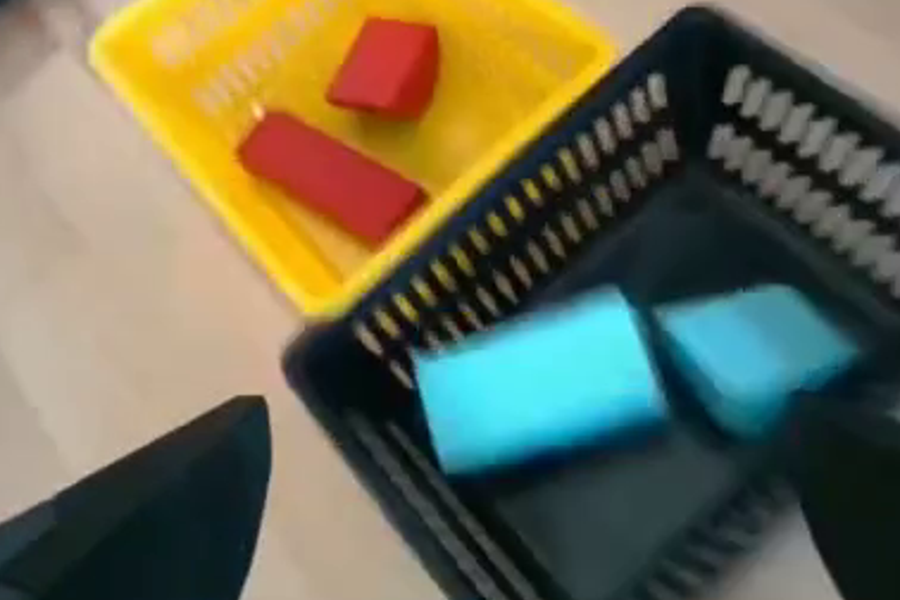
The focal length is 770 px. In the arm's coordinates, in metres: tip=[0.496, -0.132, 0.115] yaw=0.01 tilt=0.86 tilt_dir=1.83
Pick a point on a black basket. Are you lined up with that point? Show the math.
Black basket: pixel (696, 327)
Going straight down, the gripper lands at: (603, 543)
Offset right in the image ≈ 0.031 m
Offset up in the image ≈ 0.051 m
Image right, in the arm's axes = (cos(yaw), sin(yaw)) = (cos(0.01), sin(0.01)) = (1.000, 0.010)
Image up, in the arm's axes = (-sin(yaw), cos(yaw)) = (-0.010, 1.000)
Move = offset right × image right + offset up × image up = 0.031 × (1.000, 0.010) + 0.051 × (-0.010, 1.000) = (0.030, 0.051) m
New position = tip + move = (0.496, -0.132) + (0.030, 0.051) = (0.526, -0.081) m
Length of the move = √(0.030² + 0.051²) = 0.059 m
Lined up (within 0.02 m)? 0.059 ≥ 0.02, so no
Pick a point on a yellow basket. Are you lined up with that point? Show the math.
Yellow basket: pixel (208, 39)
Going straight down, the gripper lands at: (603, 543)
Offset right in the image ≈ -0.123 m
Offset up in the image ≈ 0.175 m
Image right, in the arm's axes = (cos(yaw), sin(yaw)) = (cos(0.01), sin(0.01)) = (1.000, 0.010)
Image up, in the arm's axes = (-sin(yaw), cos(yaw)) = (-0.010, 1.000)
Move = offset right × image right + offset up × image up = -0.123 × (1.000, 0.010) + 0.175 × (-0.010, 1.000) = (-0.125, 0.174) m
New position = tip + move = (0.496, -0.132) + (-0.125, 0.174) = (0.371, 0.042) m
Length of the move = √((-0.125)² + 0.174²) = 0.214 m
Lined up (within 0.02 m)? 0.214 ≥ 0.02, so no
